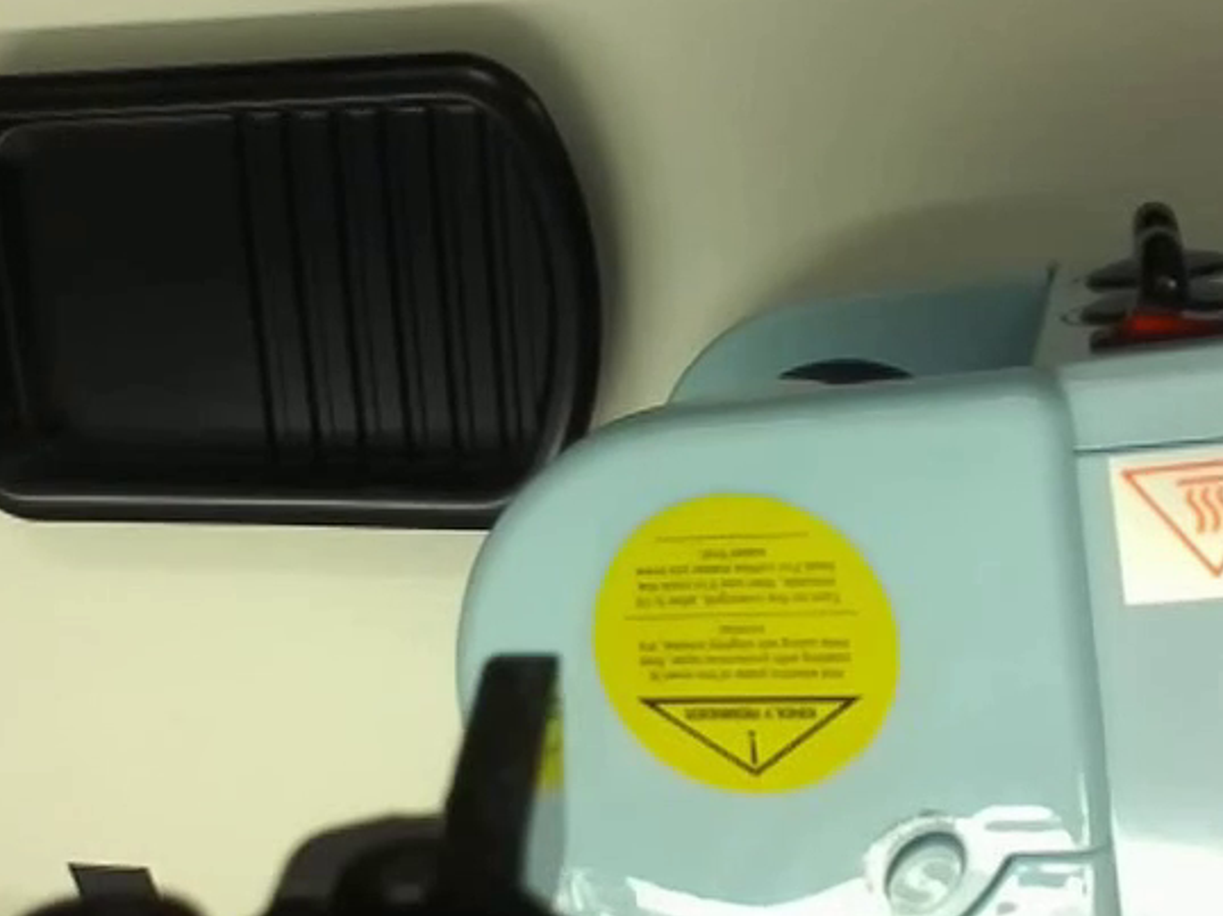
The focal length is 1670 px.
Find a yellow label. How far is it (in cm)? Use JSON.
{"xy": [737, 610], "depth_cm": 34.6}
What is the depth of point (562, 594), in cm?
35.7
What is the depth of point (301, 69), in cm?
53.7
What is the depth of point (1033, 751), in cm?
33.7
